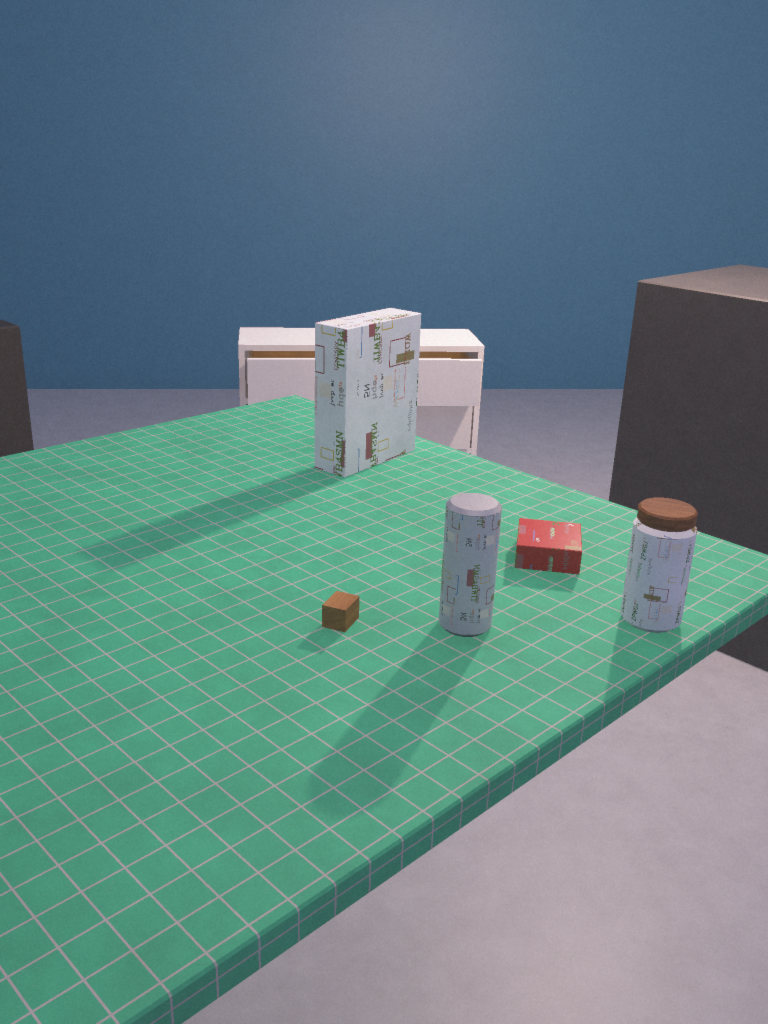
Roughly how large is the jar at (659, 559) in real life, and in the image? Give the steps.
Physical span ≈ 13.4 cm
Edges: (647, 631), (670, 498)
Span in pixels = sqrt((670 - 647)^2 + (631 - 498)^2) = 135 px
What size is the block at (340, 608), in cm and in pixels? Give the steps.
Physical span ≈ 3.9 cm
Edges: (339, 630), (341, 592)
Span in pixels = sqrt((341 - 339)^2 + (630 - 592)^2) = 38 px
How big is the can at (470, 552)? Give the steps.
Physical span ≈ 14.0 cm
Edges: (465, 636), (474, 493)
Span in pixels = sqrt((474 - 465)^2 + (636 - 493)^2) = 143 px
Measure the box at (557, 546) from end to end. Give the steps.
Physical span ≈ 7.1 cm
Edges: (517, 542), (581, 549)
Span in pixels = sqrt((581 - 517)^2 + (549 - 542)^2) = 64 px
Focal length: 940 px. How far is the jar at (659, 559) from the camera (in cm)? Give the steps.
Depth = focal length * physical span / span in pixels = 940 * 13.4 / 135 = 93.3 cm
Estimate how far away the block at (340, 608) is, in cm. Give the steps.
Depth = focal length * physical span / span in pixels = 940 * 3.9 / 38 = 96.5 cm
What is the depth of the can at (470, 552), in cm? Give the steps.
Depth = focal length * physical span / span in pixels = 940 * 14.0 / 143 = 92.0 cm
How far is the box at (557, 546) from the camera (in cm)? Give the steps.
Depth = focal length * physical span / span in pixels = 940 * 7.1 / 64 = 104.3 cm
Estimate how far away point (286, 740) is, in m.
0.761
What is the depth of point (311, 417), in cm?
158.3
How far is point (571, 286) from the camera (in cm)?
450.5
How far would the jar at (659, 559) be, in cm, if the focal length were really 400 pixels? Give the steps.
Depth = focal length * physical span / span in pixels = 400 * 13.4 / 135 = 39.7 cm
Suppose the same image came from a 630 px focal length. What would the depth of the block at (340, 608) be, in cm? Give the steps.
Depth = focal length * physical span / span in pixels = 630 * 3.9 / 38 = 64.7 cm
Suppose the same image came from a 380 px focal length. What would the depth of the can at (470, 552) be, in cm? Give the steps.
Depth = focal length * physical span / span in pixels = 380 * 14.0 / 143 = 37.2 cm
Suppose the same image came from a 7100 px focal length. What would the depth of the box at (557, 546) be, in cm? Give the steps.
Depth = focal length * physical span / span in pixels = 7100 * 7.1 / 64 = 787.7 cm
